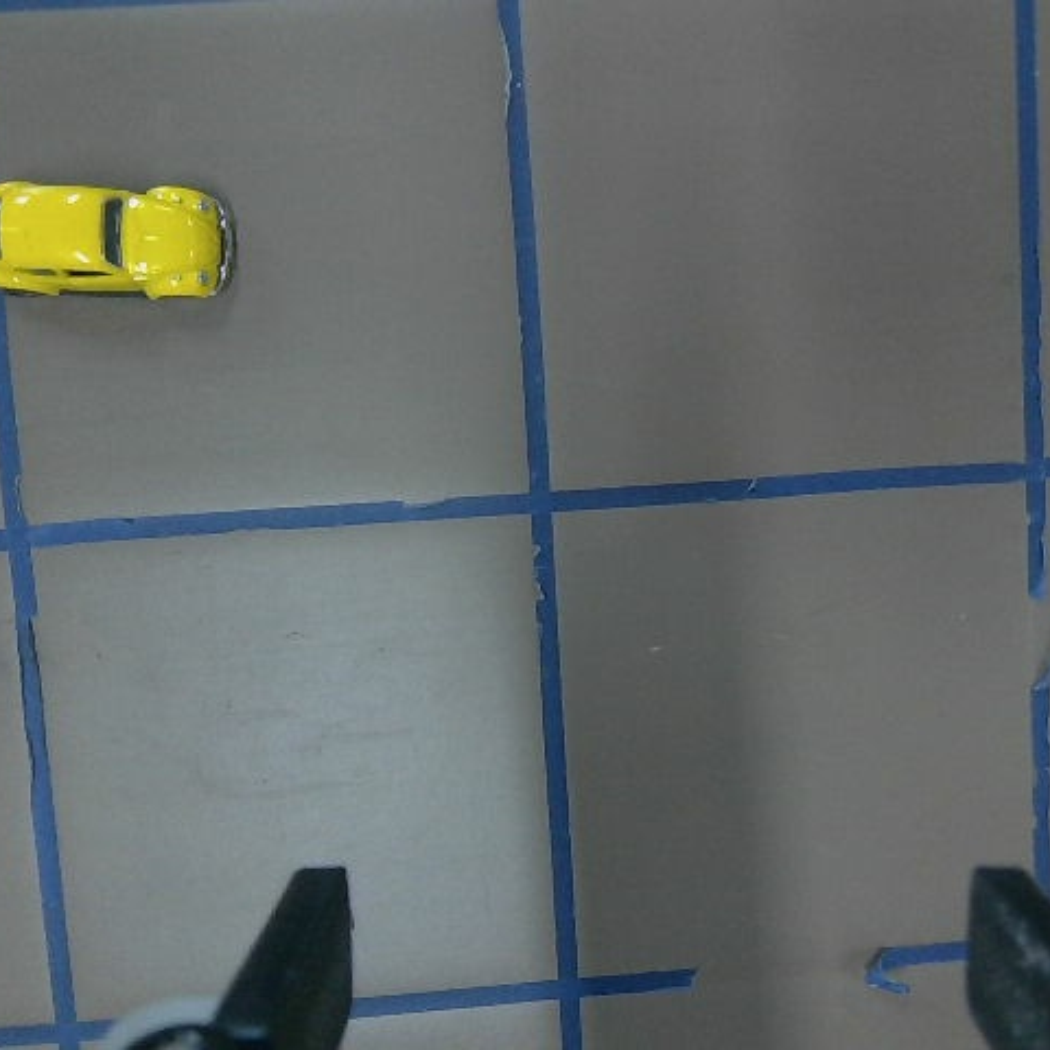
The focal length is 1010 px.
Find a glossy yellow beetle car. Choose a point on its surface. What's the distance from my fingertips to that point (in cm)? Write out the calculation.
Where the fingertips would meet: at (651, 892), depth ≈ 16.0 cm
Glossy yellow beetle car: at (33, 239), depth ≈ 43.0 cm
Forward = object depth - fingertip depth = 43.0 - 16.0 = 27.0 cm
Right of the fingertips ≈ -24.1 cm
Down from the fingertips ≈ -18.1 cm
Straight-line distance = sqrt(forward^2 + right^2 + down^2) = sqrt(27.0^2 + (-24.1)^2 + (-18.1)^2) = 40.5 cm
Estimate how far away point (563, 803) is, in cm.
49.3
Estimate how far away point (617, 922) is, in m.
0.50
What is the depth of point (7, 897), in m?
0.48
